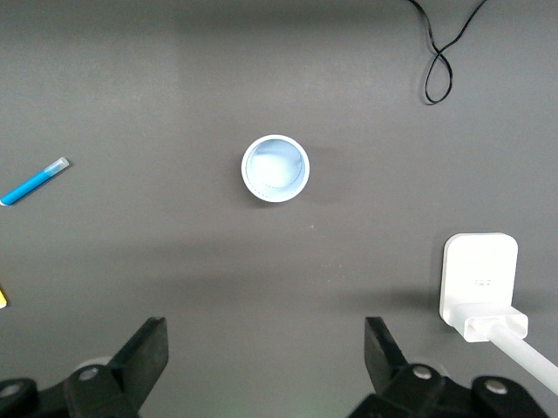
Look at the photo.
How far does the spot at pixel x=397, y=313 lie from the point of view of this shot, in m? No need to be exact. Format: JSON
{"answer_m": 0.60}

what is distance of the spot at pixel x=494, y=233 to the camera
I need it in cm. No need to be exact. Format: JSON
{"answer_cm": 57}

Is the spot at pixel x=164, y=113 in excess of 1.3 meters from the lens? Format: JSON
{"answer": false}

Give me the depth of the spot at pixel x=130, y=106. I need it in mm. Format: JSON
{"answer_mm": 529}

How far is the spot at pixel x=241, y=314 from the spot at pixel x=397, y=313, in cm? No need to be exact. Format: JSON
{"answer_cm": 28}

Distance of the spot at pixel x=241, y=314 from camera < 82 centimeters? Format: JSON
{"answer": true}

